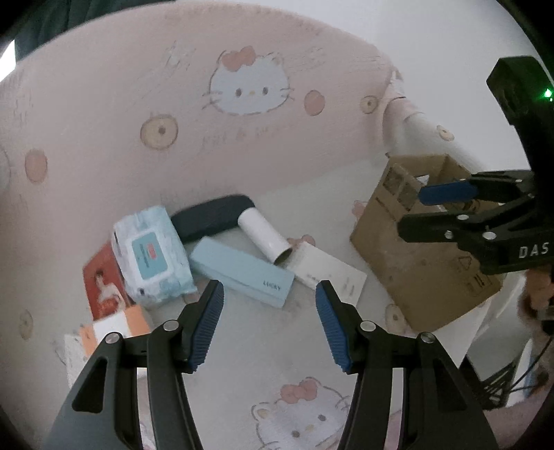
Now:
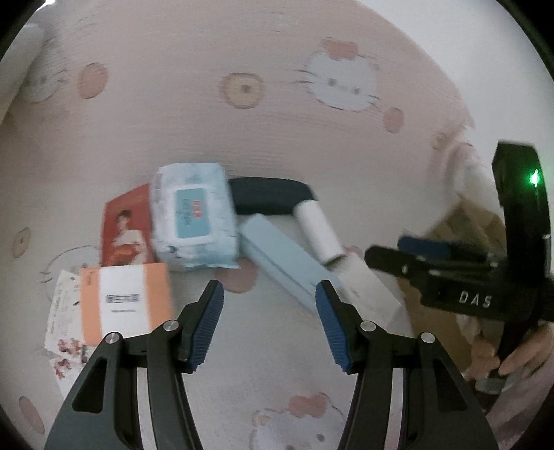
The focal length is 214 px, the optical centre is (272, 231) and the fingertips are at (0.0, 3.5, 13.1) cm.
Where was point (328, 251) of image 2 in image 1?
[275, 249]
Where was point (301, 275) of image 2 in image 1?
[256, 279]
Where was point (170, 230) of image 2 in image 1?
[136, 276]
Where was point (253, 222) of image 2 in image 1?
[201, 246]
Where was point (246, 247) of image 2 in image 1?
[200, 270]
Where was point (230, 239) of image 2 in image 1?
[185, 267]
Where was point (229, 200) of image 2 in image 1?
[175, 235]
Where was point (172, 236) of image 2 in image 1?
[138, 280]
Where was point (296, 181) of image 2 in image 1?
[232, 196]
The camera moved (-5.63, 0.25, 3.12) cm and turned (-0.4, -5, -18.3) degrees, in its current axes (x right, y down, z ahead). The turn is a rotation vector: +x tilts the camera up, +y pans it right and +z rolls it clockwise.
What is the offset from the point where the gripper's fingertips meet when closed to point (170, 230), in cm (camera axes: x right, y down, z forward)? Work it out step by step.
In image 1: (136, 276)
Lens distortion: too large to triangulate
Depth by eye: about 23.9 cm
Right of the camera: about -12.5 cm
Down from the camera: about -0.1 cm
From the fingertips = (right, down, depth) - fingertips = (-12.5, -0.1, 23.9) - (0.0, 3.5, 13.1) = (-12.5, -3.6, 10.8) cm
Would closing now pinch that exact spot? no
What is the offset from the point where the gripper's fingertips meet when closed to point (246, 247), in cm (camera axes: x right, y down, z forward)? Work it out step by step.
In image 1: (200, 270)
Lens distortion: too large to triangulate
Depth by eye: about 28.1 cm
Right of the camera = (x - centre x) * depth / focal length = (246 - 272) * 28.1 / 214 = -3.4 cm
Down from the camera = (y - centre y) * depth / focal length = (247 - 231) * 28.1 / 214 = 2.1 cm
From the fingertips = (right, down, depth) - fingertips = (-3.4, 2.1, 28.1) - (0.0, 3.5, 13.1) = (-3.4, -1.4, 15.0) cm
Would closing now pinch that exact spot? no
